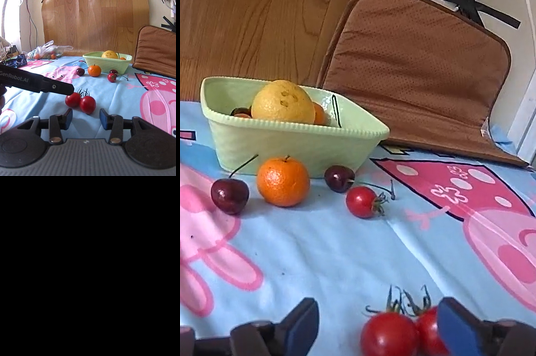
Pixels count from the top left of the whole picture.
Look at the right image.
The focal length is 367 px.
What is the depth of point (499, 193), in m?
0.45
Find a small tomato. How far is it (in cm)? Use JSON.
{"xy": [362, 202], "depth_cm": 28.5}
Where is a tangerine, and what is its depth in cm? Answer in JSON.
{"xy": [282, 181], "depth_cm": 25.8}
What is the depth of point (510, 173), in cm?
55.3
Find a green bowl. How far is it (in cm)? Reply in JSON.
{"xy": [286, 146], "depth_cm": 28.7}
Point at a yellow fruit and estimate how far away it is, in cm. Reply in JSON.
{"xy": [282, 101], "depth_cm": 32.8}
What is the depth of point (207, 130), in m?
0.35
